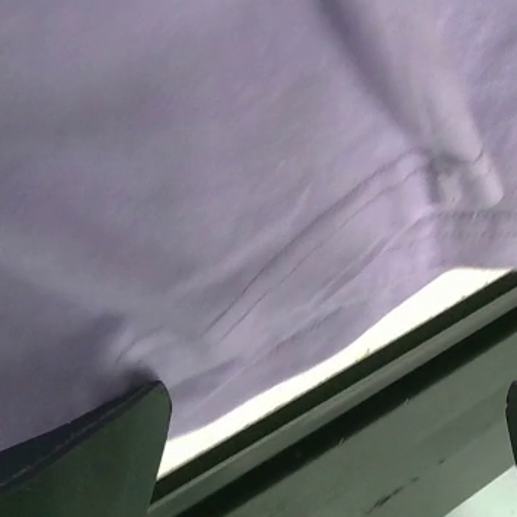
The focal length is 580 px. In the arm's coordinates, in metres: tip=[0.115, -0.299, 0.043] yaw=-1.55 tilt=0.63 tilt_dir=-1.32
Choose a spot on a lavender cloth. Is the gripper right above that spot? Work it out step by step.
Lavender cloth: at (179, 175)
Going straight down, the gripper lands at: (280, 334)
Offset right in the image ≈ -0.019 m
Offset up in the image ≈ 0.055 m
Image right, in the arm's axes = (cos(yaw), sin(yaw)) = (cos(-1.55), sin(-1.55)) = (0.021, -1.000)
Image up, in the arm's axes = (-sin(yaw), cos(yaw)) = (1.000, 0.021)
Move = offset right × image right + offset up × image up = -0.019 × (0.021, -1.000) + 0.055 × (1.000, 0.021) = (0.055, 0.020) m
Goal = tip + move = (0.115, -0.299) + (0.055, 0.020) = (0.170, -0.279) m
Length of the move = √(0.055² + 0.020²) = 0.059 m
Lined up (within 0.02 m)? 0.059 ≥ 0.02, so no
